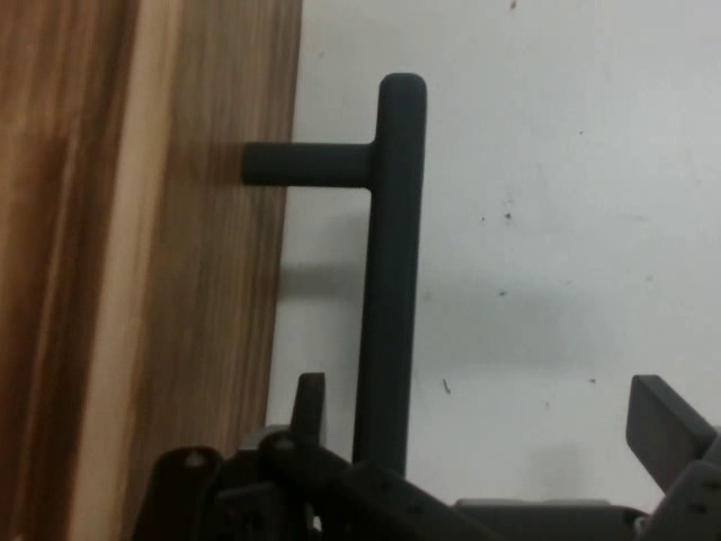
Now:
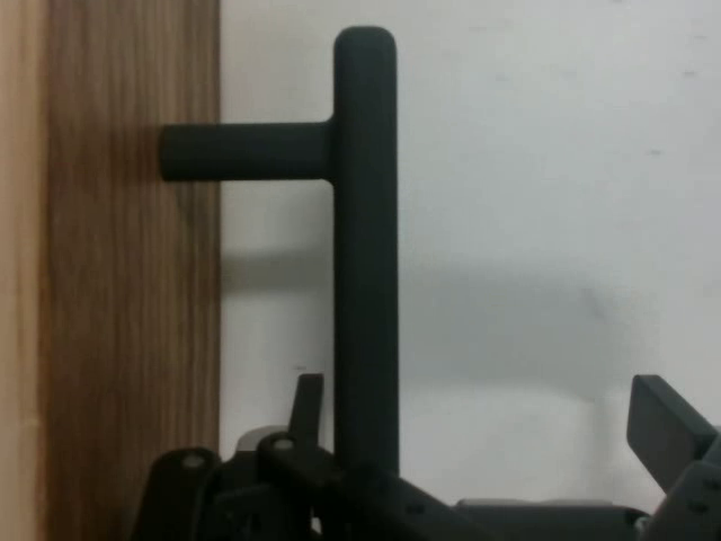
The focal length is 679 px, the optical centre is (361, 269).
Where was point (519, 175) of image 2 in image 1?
out of view
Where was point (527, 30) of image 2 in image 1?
out of view
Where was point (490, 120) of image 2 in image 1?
out of view
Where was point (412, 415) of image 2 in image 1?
hidden
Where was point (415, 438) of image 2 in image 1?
hidden
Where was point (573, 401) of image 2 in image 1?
out of view
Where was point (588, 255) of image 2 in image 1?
out of view
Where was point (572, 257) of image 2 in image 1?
out of view
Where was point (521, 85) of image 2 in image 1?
out of view
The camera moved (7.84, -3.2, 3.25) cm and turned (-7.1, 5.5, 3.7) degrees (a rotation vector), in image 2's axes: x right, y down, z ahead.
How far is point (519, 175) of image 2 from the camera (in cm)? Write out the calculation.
In image 1: out of view, so can't triangulate
Depth by eye ≈ 22.9 cm
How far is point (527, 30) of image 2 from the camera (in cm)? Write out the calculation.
In image 1: out of view, so can't triangulate
Depth by eye ≈ 23.2 cm
